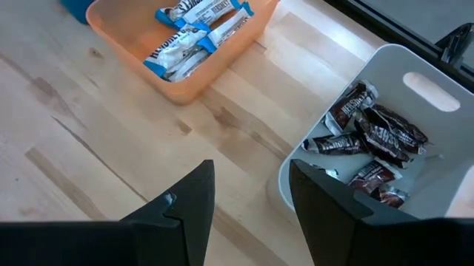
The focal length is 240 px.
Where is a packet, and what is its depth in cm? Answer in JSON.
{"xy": [346, 144], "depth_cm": 25.8}
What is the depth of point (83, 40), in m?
0.293
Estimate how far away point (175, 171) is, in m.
0.252
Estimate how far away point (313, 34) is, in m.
0.327
